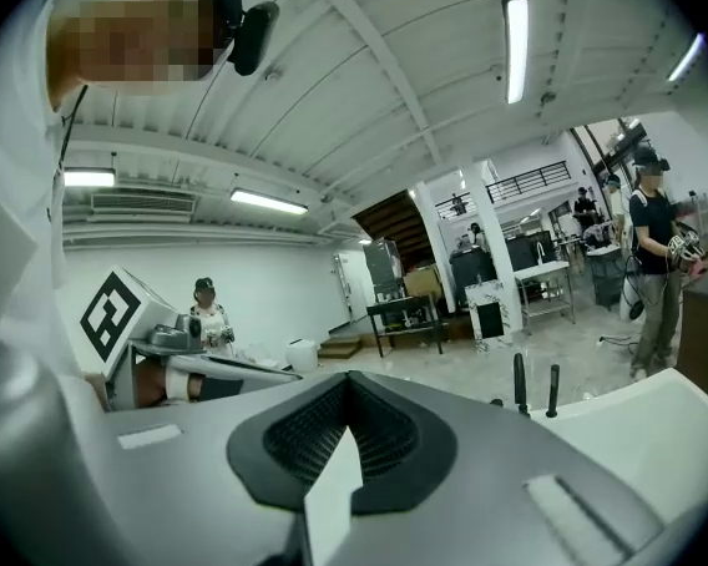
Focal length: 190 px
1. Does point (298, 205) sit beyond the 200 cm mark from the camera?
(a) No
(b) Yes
b
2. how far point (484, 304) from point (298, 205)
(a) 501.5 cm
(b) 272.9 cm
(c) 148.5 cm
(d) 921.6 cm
b
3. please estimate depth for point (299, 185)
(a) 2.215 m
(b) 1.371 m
a
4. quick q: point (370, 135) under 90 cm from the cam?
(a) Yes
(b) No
b
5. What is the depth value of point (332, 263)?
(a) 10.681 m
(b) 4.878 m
b
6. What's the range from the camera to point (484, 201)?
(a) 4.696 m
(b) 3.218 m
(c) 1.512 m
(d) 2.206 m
d
